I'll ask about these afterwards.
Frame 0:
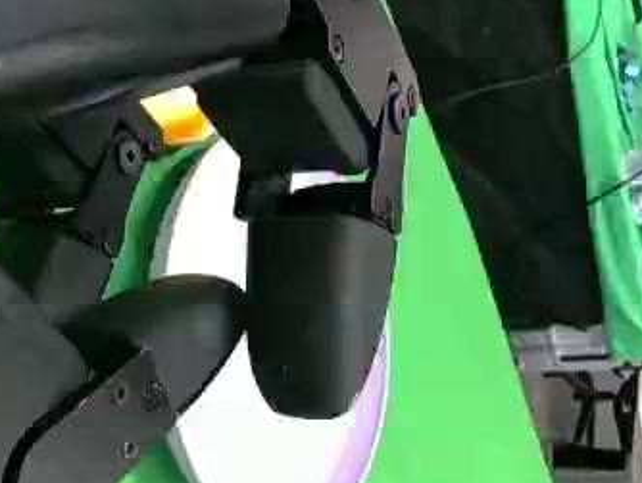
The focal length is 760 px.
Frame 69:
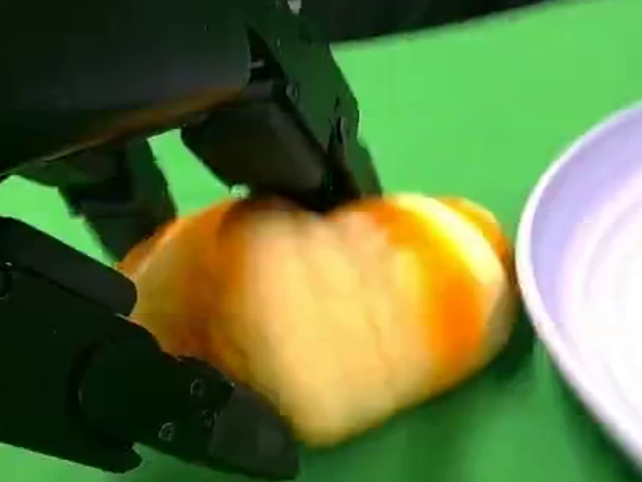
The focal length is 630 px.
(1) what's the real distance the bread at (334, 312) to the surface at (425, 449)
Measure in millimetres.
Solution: 37
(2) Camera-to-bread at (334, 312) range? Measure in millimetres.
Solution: 134
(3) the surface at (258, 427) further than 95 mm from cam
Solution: Yep
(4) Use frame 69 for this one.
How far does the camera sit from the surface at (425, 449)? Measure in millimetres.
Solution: 138
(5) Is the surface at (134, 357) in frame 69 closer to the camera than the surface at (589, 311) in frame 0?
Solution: Yep
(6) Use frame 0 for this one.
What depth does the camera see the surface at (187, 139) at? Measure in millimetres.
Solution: 325
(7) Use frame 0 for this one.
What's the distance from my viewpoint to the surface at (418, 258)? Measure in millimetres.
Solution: 555
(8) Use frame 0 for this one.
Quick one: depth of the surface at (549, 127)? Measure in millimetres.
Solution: 993
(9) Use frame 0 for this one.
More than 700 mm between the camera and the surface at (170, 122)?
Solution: Nope
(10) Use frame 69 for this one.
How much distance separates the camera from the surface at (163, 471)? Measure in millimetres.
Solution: 152
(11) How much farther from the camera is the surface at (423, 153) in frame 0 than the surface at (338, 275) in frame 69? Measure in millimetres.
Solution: 461
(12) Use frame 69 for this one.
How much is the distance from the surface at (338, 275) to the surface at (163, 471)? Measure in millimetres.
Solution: 68
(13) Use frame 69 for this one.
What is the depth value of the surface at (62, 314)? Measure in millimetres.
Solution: 97
